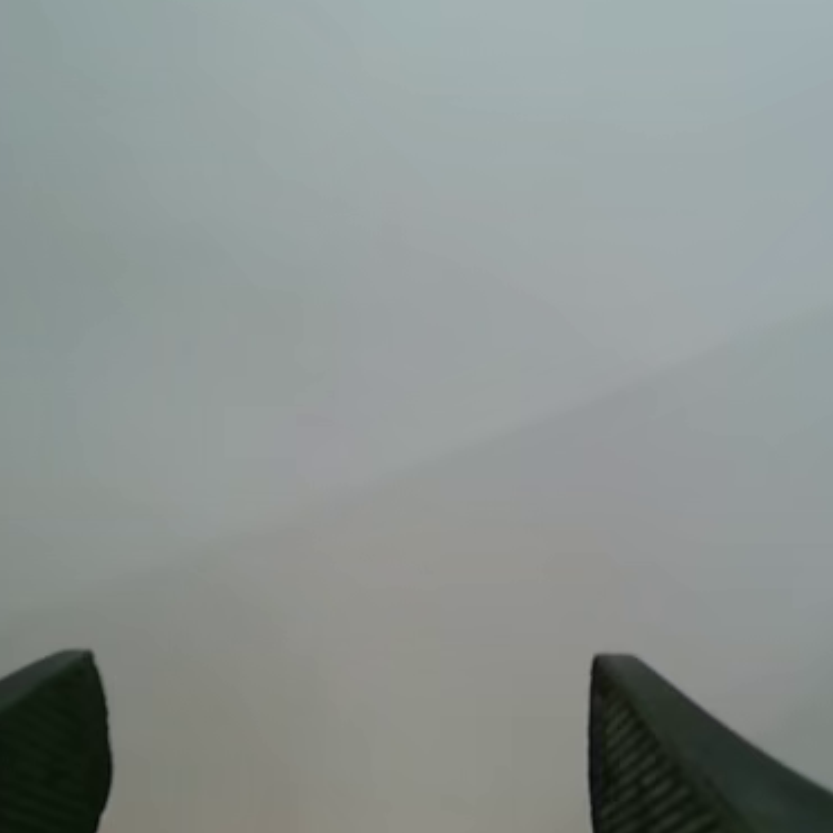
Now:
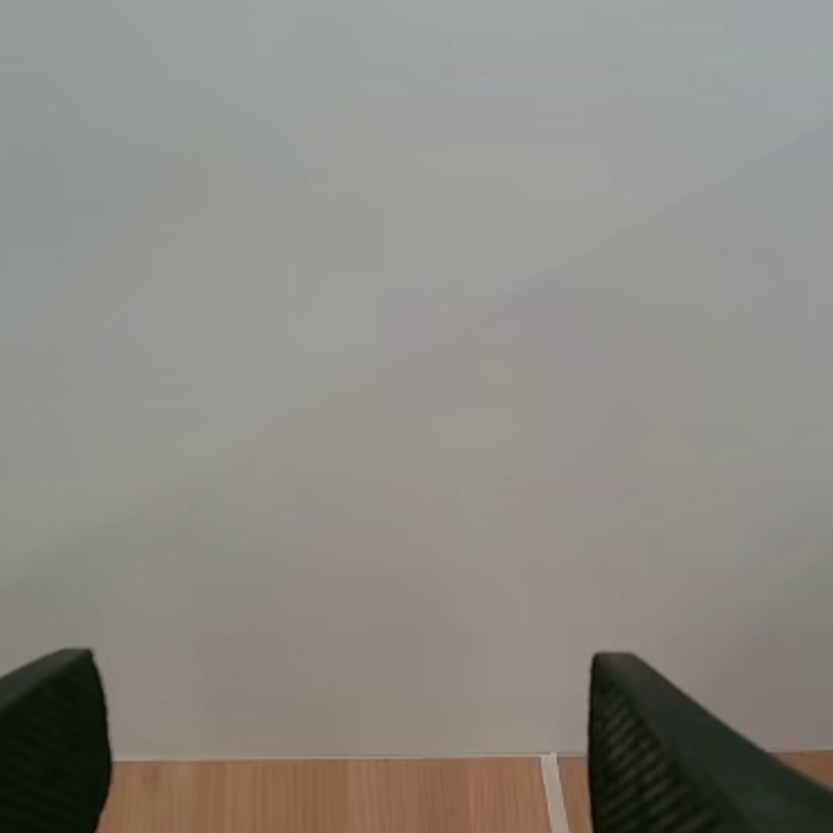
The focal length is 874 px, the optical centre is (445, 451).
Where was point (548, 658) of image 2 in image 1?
[475, 805]
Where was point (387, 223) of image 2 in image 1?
[395, 342]
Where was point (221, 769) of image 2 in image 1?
out of view
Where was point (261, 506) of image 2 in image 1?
[203, 615]
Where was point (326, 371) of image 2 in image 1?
[303, 482]
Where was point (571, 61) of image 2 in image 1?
[603, 214]
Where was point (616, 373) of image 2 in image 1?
[594, 519]
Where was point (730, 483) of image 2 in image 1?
[686, 640]
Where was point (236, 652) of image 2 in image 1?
[141, 771]
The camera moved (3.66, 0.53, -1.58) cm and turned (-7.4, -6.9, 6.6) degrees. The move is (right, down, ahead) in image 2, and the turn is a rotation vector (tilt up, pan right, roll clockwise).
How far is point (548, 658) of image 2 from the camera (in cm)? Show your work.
In image 1: (475, 805)
Lens distortion: small
Corrected for the turn = (475, 805) rotated by (7.4, 6.9, -6.6) degrees = (611, 672)
Disparity in x = 611 − 548 = 63 px
Pixels from centre = 611 − 445 = 166 px
Depth = (focal length × move right − pixels from centre × move ahead) / disparity = (874 × 3.66 − 166 × (-1.58)) / 63 = (3198.84 − (-262.28)) / 63 = 3461.12 / 63 = 54.9 cm
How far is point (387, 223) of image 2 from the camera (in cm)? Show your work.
In image 1: (395, 342)
Lens distortion: small
Corrected for the turn = (395, 342) rotated by (7.4, 6.9, -6.6) degrees = (481, 226)
Disparity in x = 481 − 387 = 94 px
Pixels from centre = 481 − 445 = 36 px
Depth = (focal length × move right − pixels from centre × move ahead) / disparity = (874 × 3.66 − 36 × (-1.58)) / 94 = (3198.84 − (-56.88)) / 94 = 3255.72 / 94 = 34.6 cm
